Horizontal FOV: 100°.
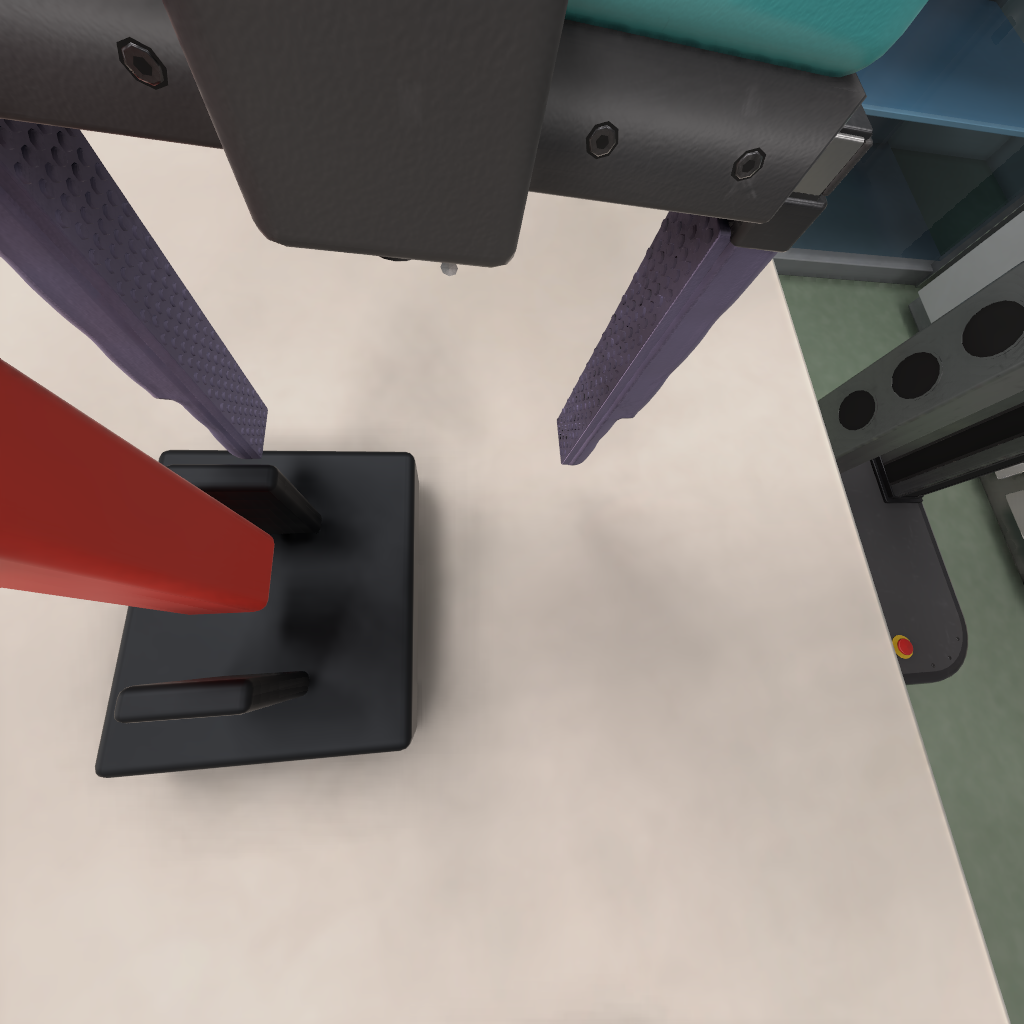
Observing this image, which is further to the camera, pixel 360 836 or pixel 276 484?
pixel 360 836

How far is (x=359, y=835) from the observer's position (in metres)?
0.201

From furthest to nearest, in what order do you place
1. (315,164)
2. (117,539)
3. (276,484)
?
(276,484) > (117,539) > (315,164)

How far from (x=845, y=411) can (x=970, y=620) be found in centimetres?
105.0

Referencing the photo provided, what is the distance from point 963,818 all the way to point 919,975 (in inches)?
54.29

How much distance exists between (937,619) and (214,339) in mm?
1329

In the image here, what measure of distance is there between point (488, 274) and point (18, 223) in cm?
27.5

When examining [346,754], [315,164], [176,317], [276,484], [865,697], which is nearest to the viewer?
[315,164]

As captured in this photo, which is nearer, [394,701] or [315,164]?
[315,164]

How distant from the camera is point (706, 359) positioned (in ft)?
1.047

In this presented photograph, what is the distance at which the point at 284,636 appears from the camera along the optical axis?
0.612ft

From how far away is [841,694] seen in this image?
254mm

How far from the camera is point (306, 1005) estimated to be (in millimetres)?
181

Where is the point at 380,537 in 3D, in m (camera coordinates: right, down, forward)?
(-0.063, 0.012, 0.205)

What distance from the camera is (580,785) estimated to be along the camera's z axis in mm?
220

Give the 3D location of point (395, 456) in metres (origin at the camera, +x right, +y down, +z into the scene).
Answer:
(-0.059, -0.028, 0.219)

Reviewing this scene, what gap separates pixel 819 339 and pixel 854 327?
17.5cm

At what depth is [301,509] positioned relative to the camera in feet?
0.570

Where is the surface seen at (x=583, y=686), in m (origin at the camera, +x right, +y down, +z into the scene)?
(0.039, 0.096, 0.236)

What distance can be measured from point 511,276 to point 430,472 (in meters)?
0.168

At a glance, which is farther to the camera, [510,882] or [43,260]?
[510,882]

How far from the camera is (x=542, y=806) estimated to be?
215 millimetres

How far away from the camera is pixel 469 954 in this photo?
193mm
